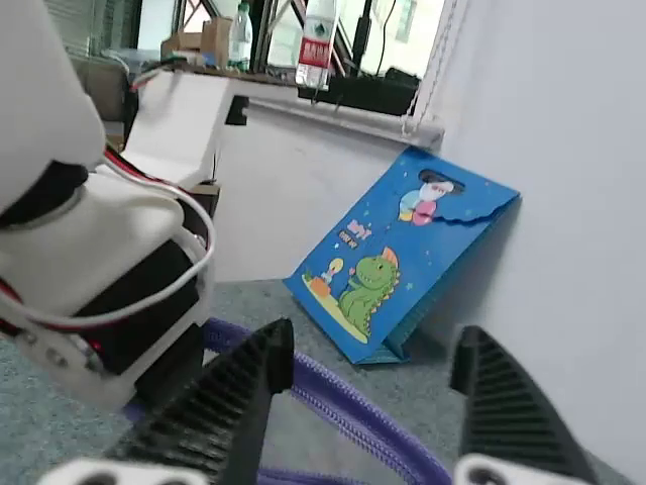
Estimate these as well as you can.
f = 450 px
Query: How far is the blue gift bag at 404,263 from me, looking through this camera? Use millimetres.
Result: About 523 millimetres.
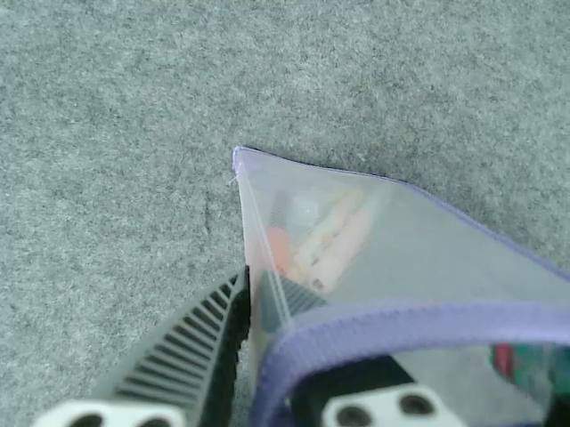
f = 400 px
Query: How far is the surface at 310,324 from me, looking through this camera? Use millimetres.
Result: About 97 millimetres.
